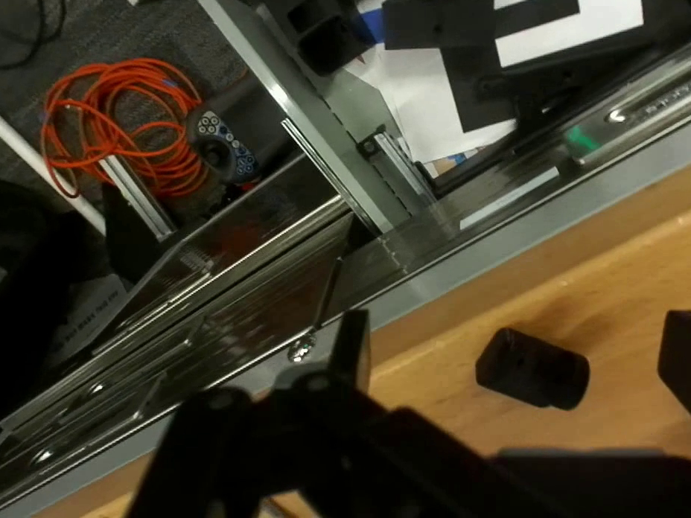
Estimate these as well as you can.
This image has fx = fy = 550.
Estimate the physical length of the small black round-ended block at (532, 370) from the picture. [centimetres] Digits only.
4.7

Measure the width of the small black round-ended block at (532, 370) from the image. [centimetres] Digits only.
2.9

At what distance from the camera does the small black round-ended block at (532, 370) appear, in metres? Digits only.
0.233

